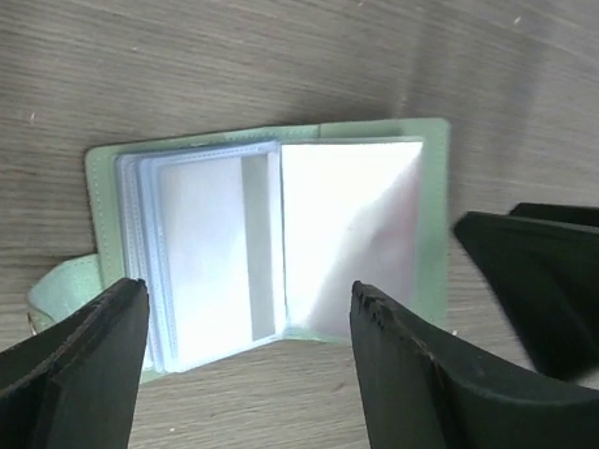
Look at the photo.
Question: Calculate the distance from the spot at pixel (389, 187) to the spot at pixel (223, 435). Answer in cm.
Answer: 15.1 centimetres

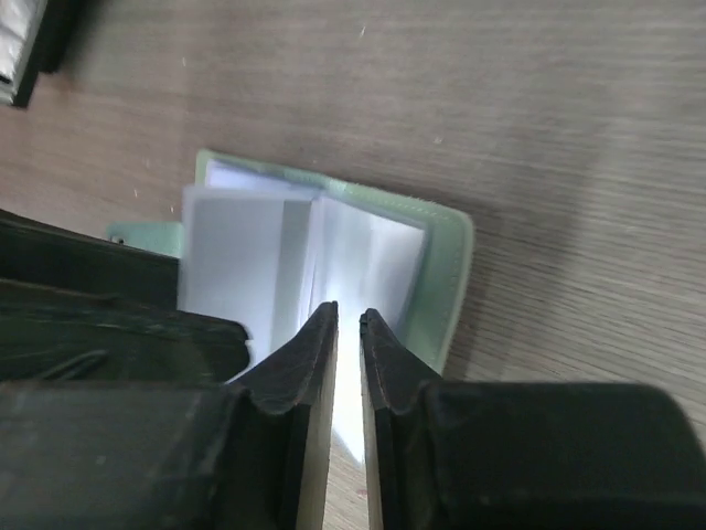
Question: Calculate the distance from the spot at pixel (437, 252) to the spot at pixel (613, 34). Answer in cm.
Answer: 8.4 centimetres

